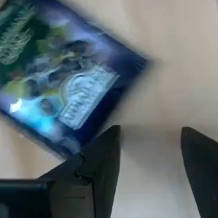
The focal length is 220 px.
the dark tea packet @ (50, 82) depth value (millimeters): 99
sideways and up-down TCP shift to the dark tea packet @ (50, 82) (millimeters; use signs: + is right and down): (-49, -29)
